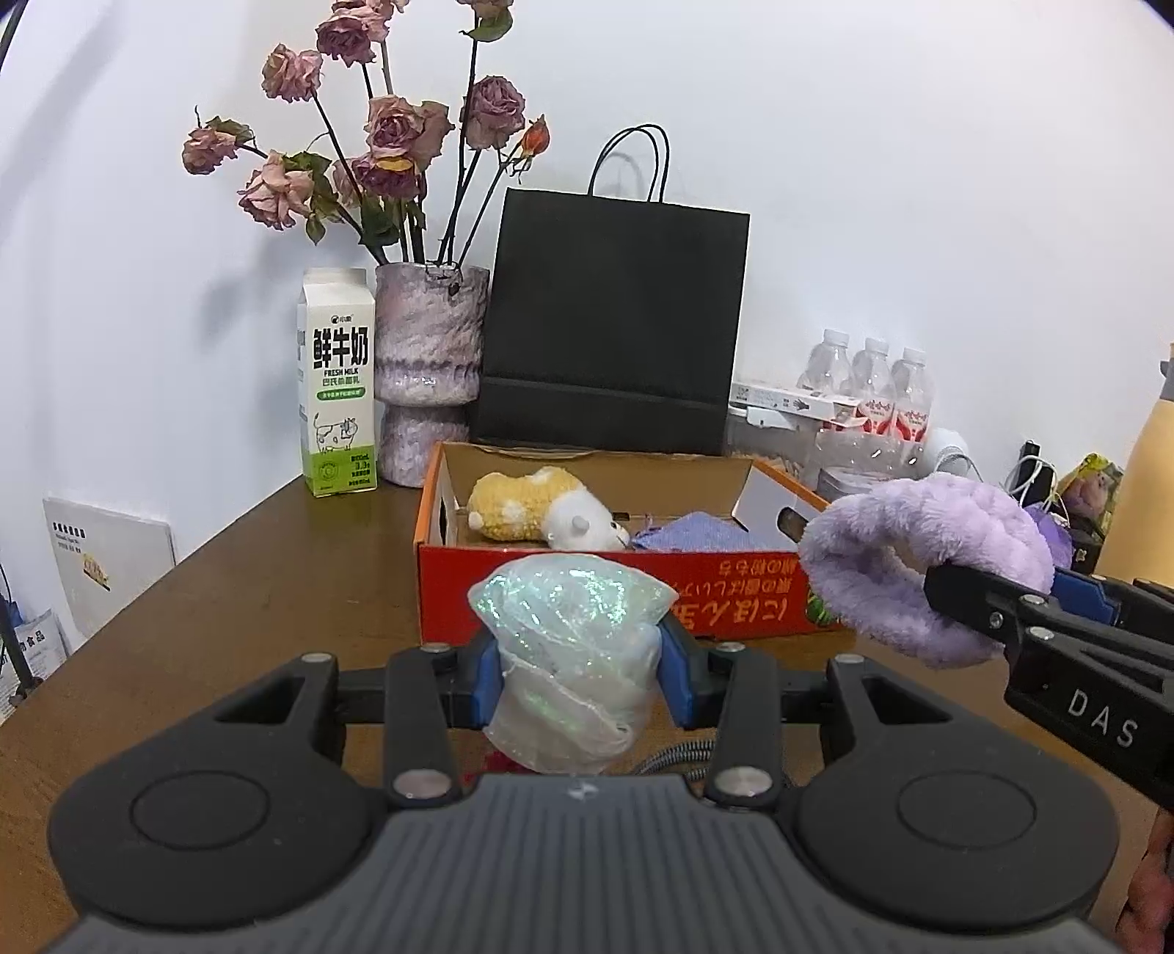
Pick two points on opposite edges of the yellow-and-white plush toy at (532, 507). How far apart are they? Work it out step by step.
Real size ≈ 11.7 cm
Edge pixels: (468, 504), (609, 511)
Size in pixels = √((609 − 468)² + (511 − 504)²) = 141 px
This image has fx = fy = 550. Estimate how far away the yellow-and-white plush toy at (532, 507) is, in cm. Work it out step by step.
Depth = focal length × real size ÷ size in pixels = 550 × 11.7 ÷ 141 = 45.6 cm
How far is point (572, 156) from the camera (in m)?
0.564
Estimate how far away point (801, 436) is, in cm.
55.6
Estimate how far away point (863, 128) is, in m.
0.534
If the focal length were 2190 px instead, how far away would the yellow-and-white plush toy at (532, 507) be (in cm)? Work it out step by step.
Depth = focal length × real size ÷ size in pixels = 2190 × 11.7 ÷ 141 = 181.7 cm
